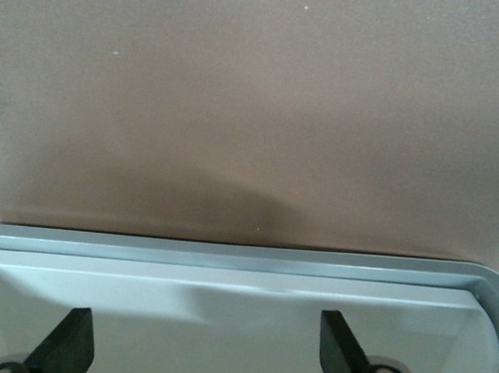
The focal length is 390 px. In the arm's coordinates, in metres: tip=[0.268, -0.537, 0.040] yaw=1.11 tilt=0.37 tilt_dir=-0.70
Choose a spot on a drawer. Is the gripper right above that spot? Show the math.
Drawer: at (229, 285)
Where the gripper would land: (213, 296)
Offset right in the image ≈ 0.007 m
Offset up in the image ≈ 0.006 m
Image right, in the arm's axes = (cos(yaw), sin(yaw)) = (cos(1.11), sin(1.11)) = (0.445, 0.896)
Image up, in the arm's axes = (-sin(yaw), cos(yaw)) = (-0.896, 0.445)
Move = offset right · image right + offset up · image up = 0.007 · (0.445, 0.896) + 0.006 · (-0.896, 0.445) = (-0.002, 0.009) m
Target = tip + move = (0.268, -0.537) + (-0.002, 0.009) = (0.266, -0.528) m
Length of the move = √((-0.002)² + 0.009²) = 0.009 m
Lined up (within 0.02 m)? 0.009 < 0.02, so yes
